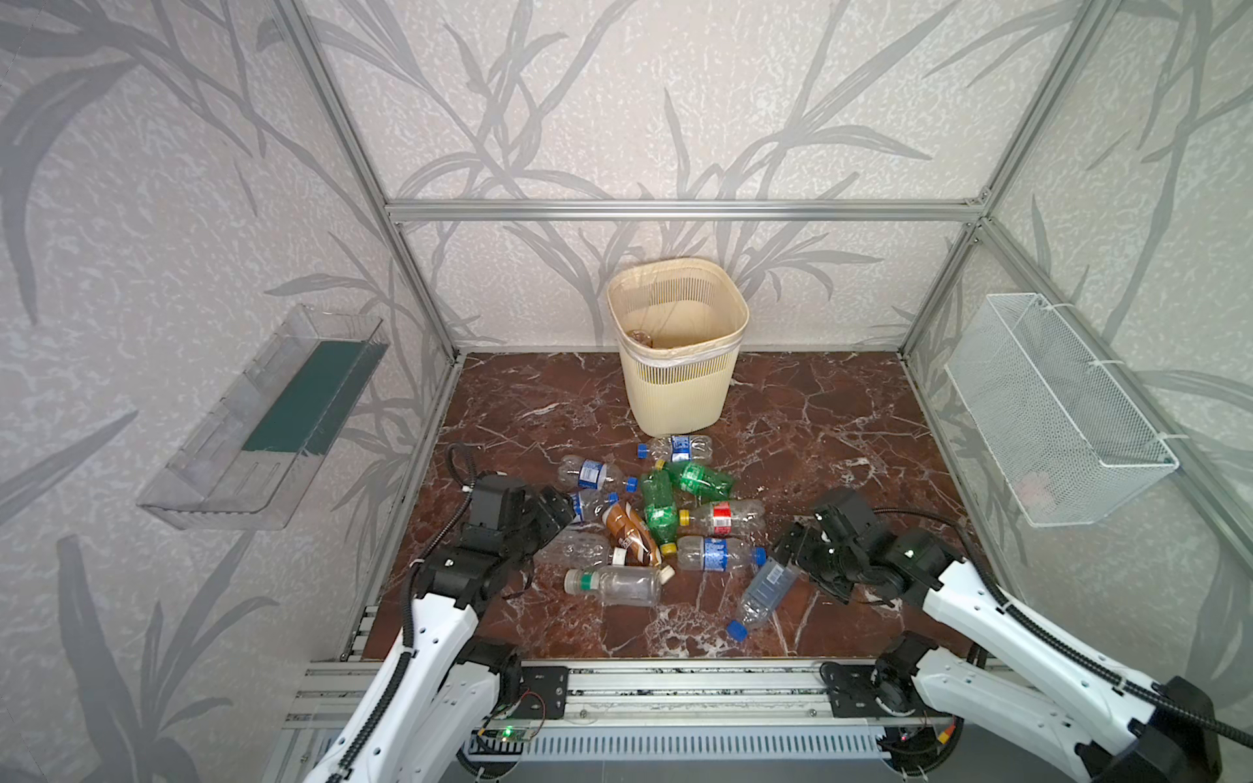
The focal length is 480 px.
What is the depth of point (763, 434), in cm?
108.1
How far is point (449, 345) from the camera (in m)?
1.25
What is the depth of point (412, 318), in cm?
111.5
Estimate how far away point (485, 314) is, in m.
1.20
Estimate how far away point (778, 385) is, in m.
1.17
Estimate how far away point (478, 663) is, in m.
0.65
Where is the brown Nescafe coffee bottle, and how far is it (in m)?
(624, 517), 0.883 m
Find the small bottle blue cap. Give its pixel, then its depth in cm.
(671, 448), 100.9 cm
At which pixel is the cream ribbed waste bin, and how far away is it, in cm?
(680, 325), 110.5 cm
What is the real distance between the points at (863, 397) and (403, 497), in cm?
106.8
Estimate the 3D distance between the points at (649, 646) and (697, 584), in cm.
13.1
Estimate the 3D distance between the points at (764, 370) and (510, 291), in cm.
65.0
